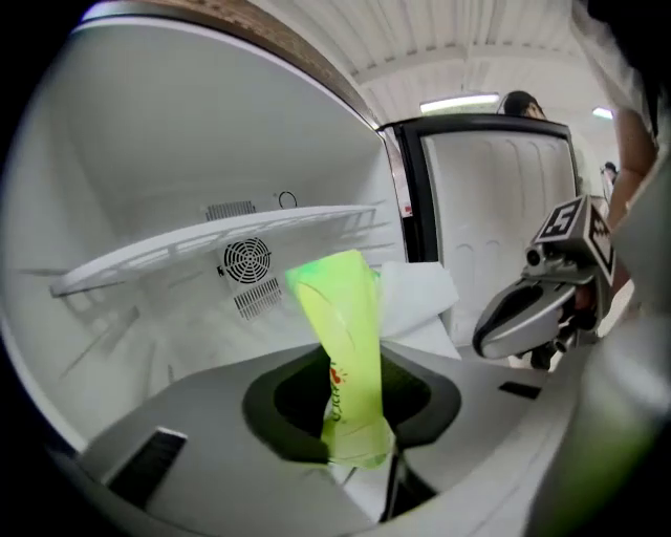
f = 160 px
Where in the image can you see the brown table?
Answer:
Not in frame.
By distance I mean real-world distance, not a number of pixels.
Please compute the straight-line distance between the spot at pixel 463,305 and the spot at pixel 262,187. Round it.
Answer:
0.45 meters.
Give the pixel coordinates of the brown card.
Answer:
Not in frame.
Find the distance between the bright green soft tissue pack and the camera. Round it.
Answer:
0.08 meters.
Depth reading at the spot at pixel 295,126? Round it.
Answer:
0.14 meters.
